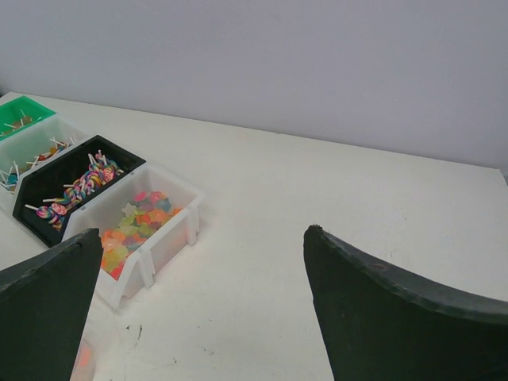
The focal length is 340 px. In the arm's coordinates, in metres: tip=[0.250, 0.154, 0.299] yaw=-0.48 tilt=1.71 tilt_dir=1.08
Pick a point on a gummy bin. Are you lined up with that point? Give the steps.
Gummy bin: pixel (141, 222)
Spot straight below the gripper: below the picture
Error right in the picture ≈ -0.102 m
Error up in the picture ≈ 0.246 m
Picture right, in the arm's axes = (cos(yaw), sin(yaw)) = (cos(-0.48), sin(-0.48)) = (0.887, -0.462)
Picture up, in the arm's axes = (-sin(yaw), cos(yaw)) = (0.462, 0.887)
Move = error right · picture right + error up · picture up = -0.102 · (0.887, -0.462) + 0.246 · (0.462, 0.887) = (0.023, 0.265) m
Goal = tip + move = (0.250, 0.154) + (0.023, 0.265) = (0.273, 0.419) m
Distance to move = √(0.023² + 0.265²) = 0.266 m
Lined up (within 0.02 m)? 0.266 ≥ 0.02, so no
